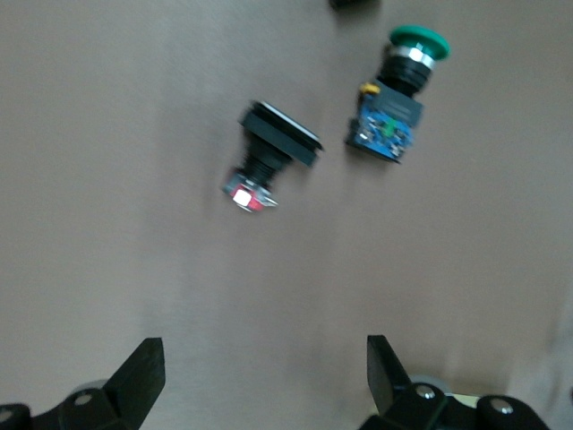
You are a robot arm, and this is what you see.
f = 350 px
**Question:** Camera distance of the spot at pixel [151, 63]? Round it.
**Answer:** 21 centimetres

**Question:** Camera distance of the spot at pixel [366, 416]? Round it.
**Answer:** 29 centimetres

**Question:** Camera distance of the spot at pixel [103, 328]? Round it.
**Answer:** 24 centimetres

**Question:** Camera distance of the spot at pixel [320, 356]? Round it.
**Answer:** 27 centimetres

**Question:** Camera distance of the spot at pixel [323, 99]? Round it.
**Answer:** 23 centimetres

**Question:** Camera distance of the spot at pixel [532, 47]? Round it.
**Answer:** 25 centimetres

